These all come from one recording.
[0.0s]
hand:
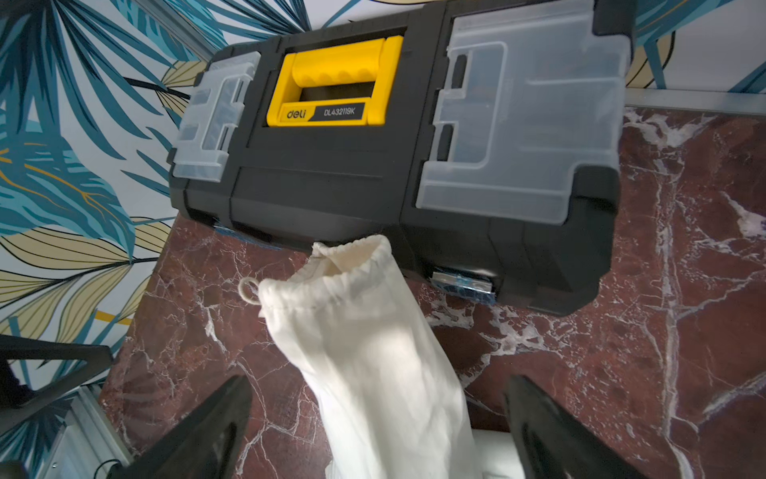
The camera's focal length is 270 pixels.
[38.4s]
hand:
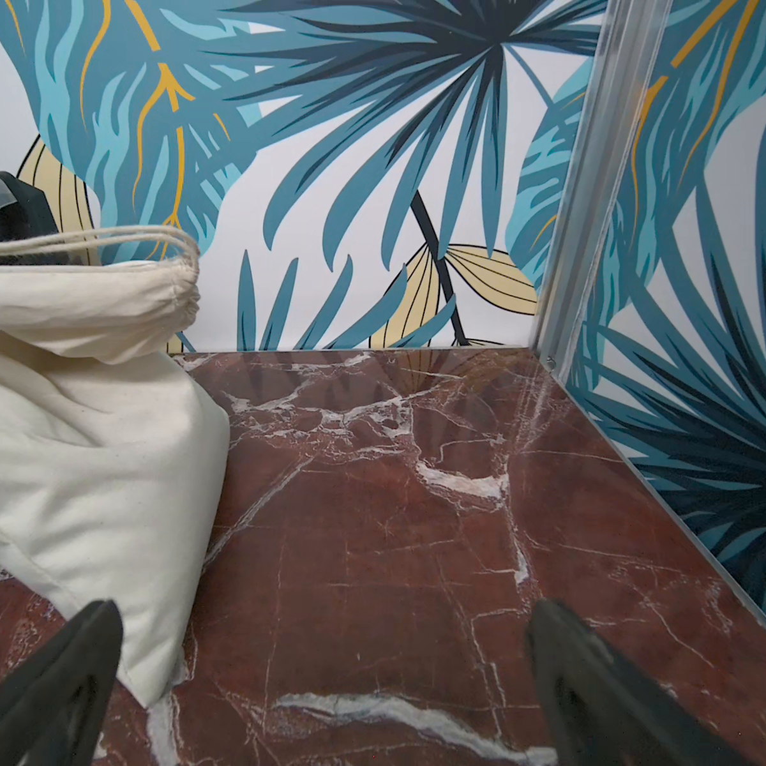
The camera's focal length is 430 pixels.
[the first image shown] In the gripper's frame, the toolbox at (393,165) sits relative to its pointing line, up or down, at 46 mm up.
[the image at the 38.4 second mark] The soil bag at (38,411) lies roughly 161 mm from the fingertips.
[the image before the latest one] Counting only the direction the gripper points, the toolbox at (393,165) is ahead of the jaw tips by 120 mm.
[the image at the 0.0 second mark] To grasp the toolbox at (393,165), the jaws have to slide right.
